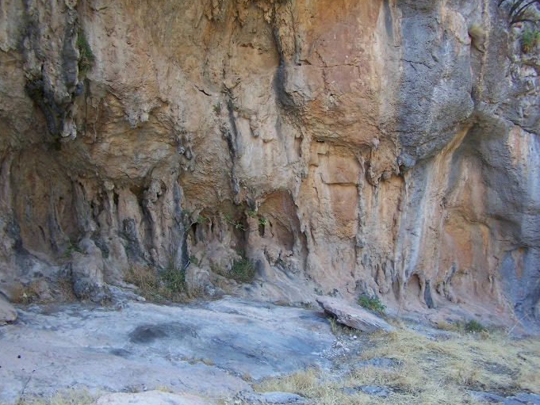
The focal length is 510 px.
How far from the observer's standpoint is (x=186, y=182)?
362 inches

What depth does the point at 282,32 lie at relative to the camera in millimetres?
9349

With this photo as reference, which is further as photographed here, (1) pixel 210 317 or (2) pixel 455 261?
(2) pixel 455 261

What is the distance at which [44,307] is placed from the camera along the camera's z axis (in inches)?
258

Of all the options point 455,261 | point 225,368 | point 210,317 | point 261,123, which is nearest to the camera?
point 225,368

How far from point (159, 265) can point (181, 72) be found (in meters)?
3.27

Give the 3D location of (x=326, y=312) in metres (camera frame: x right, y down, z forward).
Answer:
(0.91, 1.79, 8.17)

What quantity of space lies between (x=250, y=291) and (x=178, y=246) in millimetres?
1503

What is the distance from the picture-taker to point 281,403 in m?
4.60

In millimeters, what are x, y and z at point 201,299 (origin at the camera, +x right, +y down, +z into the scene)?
(-1107, 1584, 8181)

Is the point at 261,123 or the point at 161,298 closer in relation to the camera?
the point at 161,298

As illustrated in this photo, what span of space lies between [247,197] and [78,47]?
4.08 metres

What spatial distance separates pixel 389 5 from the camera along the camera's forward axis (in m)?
9.55

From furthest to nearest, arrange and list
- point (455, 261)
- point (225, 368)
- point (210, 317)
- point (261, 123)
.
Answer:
point (455, 261) > point (261, 123) > point (210, 317) > point (225, 368)

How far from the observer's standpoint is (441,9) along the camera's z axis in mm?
9646

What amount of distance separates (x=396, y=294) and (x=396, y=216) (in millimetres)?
1642

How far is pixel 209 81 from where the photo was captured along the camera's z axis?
8996 mm

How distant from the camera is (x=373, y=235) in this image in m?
10.5

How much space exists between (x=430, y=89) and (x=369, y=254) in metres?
3.49

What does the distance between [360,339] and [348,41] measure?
5350mm

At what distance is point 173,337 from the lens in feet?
20.5

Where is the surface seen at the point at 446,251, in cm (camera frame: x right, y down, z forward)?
(421, 117, 1199)
